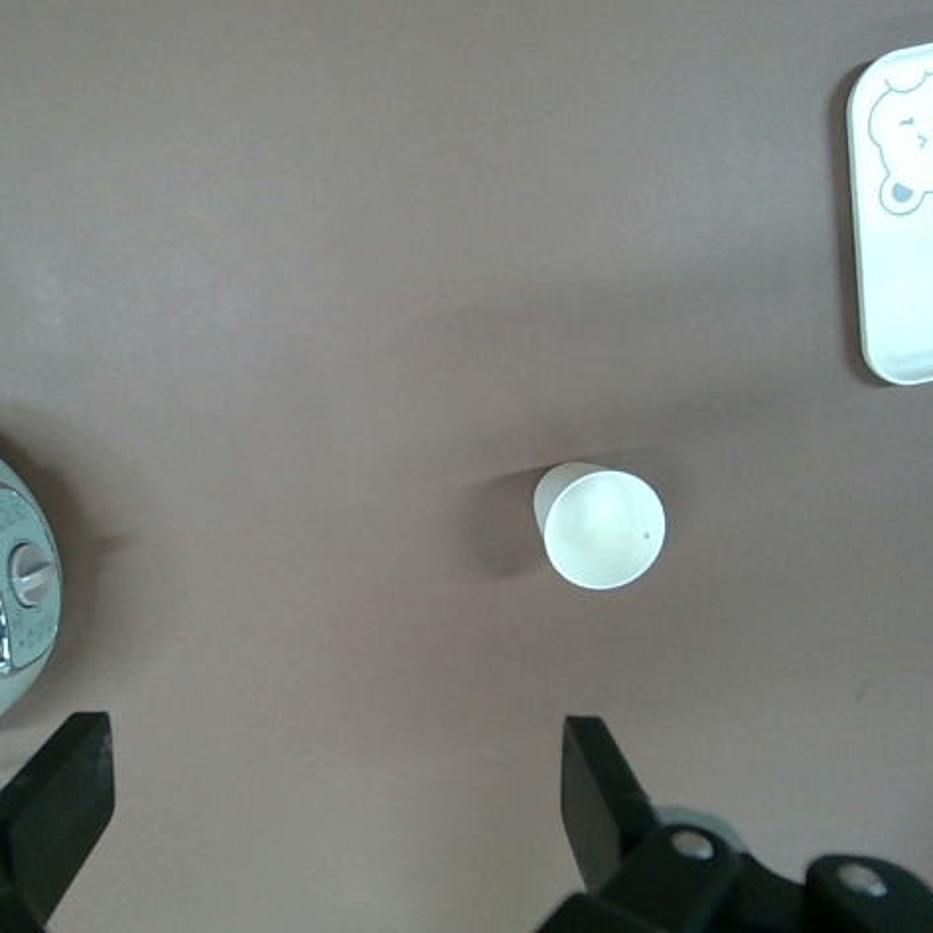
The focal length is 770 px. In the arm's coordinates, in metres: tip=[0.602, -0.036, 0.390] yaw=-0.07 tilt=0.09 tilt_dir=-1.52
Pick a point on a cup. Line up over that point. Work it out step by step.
Cup: at (600, 517)
Going straight down, the gripper lands at: (365, 460)
Offset right in the picture ≈ 0.149 m
Offset up in the picture ≈ -0.028 m
Picture right, in the arm's axes = (cos(yaw), sin(yaw)) = (cos(-0.07), sin(-0.07)) = (0.998, -0.070)
Picture up, in the arm's axes = (-sin(yaw), cos(yaw)) = (0.070, 0.998)
Move = offset right · picture right + offset up · picture up = 0.149 · (0.998, -0.070) + (-0.028) · (0.070, 0.998) = (0.147, -0.038) m
Goal = tip + move = (0.602, -0.036) + (0.147, -0.038) = (0.749, -0.074) m
Distance to move = √(0.147² + (-0.038)²) = 0.152 m
Lined up before the move (within 0.02 m)? 0.152 ≥ 0.02, so no
